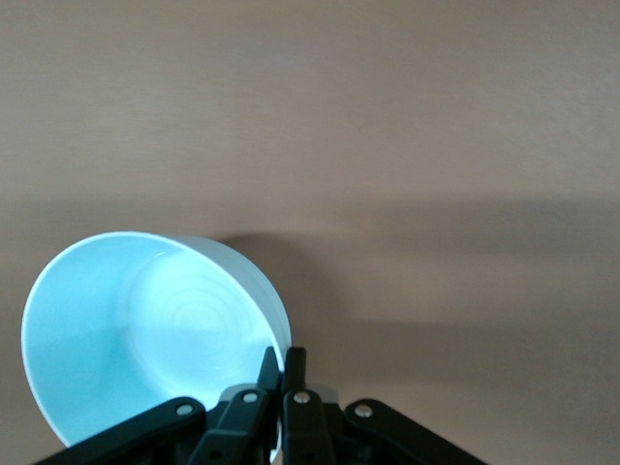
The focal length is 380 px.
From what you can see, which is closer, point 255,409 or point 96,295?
point 255,409

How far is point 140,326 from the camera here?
19.6cm

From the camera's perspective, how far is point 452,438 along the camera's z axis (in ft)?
0.73

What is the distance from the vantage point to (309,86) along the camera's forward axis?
0.20 m

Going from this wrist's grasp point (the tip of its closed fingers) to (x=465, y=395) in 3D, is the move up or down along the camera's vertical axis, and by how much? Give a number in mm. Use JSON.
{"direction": "down", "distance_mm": 35}

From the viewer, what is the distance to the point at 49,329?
164 millimetres

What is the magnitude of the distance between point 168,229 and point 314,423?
0.15 metres

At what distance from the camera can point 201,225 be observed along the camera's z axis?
0.21m

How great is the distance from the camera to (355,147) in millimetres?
199

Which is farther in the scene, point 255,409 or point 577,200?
point 577,200

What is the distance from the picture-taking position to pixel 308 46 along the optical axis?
0.19 m

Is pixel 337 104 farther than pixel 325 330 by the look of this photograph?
No

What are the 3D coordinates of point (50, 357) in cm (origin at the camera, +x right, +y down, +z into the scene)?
(-11.6, 5.5, 16.4)

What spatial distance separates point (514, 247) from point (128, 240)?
0.19 m

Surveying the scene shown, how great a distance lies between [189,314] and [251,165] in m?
0.09

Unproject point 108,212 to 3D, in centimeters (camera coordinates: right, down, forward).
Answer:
(-12.0, -1.3, 21.9)

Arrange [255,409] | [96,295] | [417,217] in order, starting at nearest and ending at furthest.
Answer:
[255,409]
[96,295]
[417,217]

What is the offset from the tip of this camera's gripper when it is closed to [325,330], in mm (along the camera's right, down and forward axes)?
(19, -4, 53)

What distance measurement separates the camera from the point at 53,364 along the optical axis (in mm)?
164

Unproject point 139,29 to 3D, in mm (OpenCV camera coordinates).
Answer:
(-92, -110, 199)

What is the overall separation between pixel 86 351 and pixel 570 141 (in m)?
0.26

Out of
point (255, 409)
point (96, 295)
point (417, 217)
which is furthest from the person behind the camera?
point (417, 217)

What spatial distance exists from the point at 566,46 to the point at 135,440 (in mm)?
239

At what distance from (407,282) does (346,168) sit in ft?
0.23

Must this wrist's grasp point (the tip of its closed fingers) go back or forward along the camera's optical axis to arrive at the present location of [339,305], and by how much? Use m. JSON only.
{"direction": "forward", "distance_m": 0.050}

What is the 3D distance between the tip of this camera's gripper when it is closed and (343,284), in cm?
6.4

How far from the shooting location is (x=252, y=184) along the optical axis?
207mm
